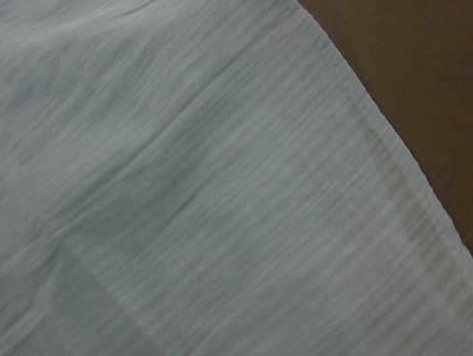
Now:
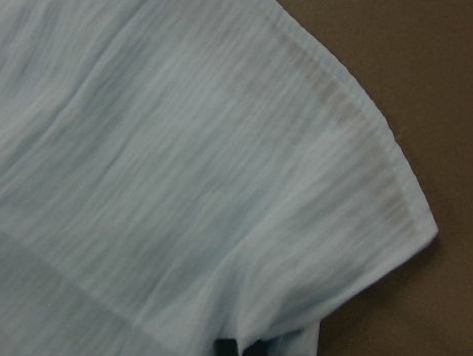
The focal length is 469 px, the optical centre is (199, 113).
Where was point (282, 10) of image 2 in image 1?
[366, 94]
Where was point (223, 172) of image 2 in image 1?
[285, 243]
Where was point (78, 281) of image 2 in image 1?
[136, 315]
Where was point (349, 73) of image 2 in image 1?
[422, 172]
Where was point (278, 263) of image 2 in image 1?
[324, 345]
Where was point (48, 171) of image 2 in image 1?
[121, 205]
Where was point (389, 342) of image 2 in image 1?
out of view
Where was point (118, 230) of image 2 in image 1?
[178, 276]
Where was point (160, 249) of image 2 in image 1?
[215, 304]
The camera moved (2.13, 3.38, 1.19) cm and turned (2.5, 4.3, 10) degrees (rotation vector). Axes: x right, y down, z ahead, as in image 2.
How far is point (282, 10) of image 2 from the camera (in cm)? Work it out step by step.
In image 1: (366, 94)
Lens distortion: small
Corrected for the turn = (366, 94) rotated by (-2.5, -4.3, -10) degrees = (323, 90)
Shift in y = 90 − 10 = 80 px
Pixels from centre = 90 − 113 = -23 px
Depth = (focal length × move down − pixels from centre × move ahead) / shift = (469 × 3.38 − (-23) × 1.19) / 80 = (1585.22 − (-27.37)) / 80 = 1612.59 / 80 = 20.2 cm
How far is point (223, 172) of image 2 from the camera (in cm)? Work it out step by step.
In image 1: (285, 243)
Lens distortion: small
Corrected for the turn = (285, 243) rotated by (-2.5, -4.3, -10) degrees = (273, 249)
Shift in y = 249 − 172 = 77 px
Pixels from centre = 249 − 113 = 136 px
Depth = (focal length × move down − pixels from centre × move ahead) / shift = (469 × 3.38 − 136 × 1.19) / 77 = (1585.22 − 161.84) / 77 = 1423.38 / 77 = 18.5 cm
